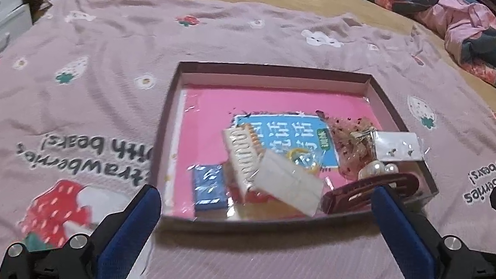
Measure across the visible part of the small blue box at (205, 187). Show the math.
Actual span ≈ 2.9 cm
Endpoints: (193, 188), (225, 186)
Span in the image = √((225 − 193)² + (188 − 186)²) = 32 px
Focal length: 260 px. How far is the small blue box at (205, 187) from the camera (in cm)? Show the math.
Depth = focal length × actual span ÷ span in the image = 260 × 2.9 ÷ 32 = 23.6 cm
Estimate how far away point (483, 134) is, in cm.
37.4
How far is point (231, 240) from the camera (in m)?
0.214
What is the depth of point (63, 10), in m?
0.499
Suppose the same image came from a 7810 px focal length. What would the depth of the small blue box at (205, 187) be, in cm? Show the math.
Depth = focal length × actual span ÷ span in the image = 7810 × 2.9 ÷ 32 = 707.8 cm
